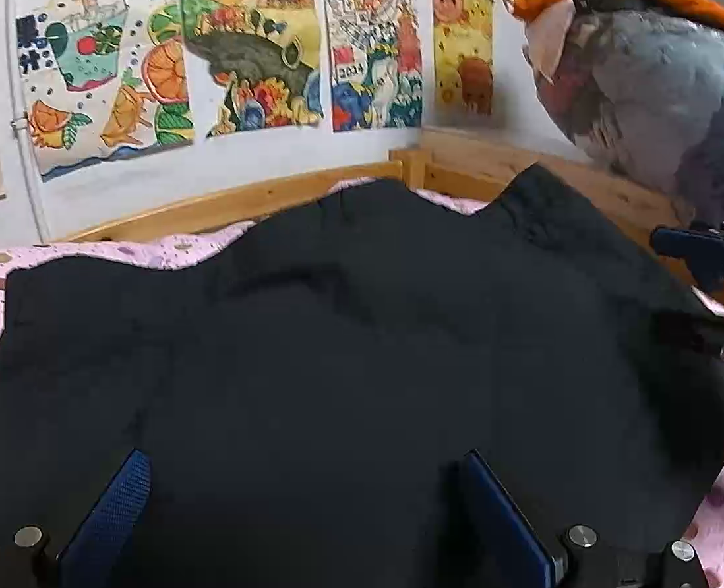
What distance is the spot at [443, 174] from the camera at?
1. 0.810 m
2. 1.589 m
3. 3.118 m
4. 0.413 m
1
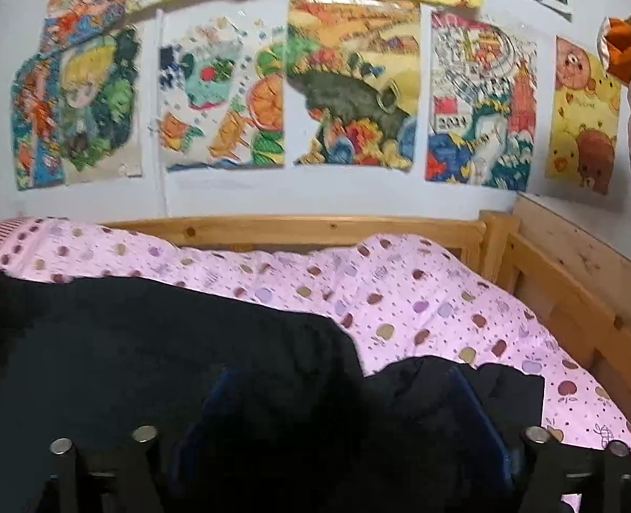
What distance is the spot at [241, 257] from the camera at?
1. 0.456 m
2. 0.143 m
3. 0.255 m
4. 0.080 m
1
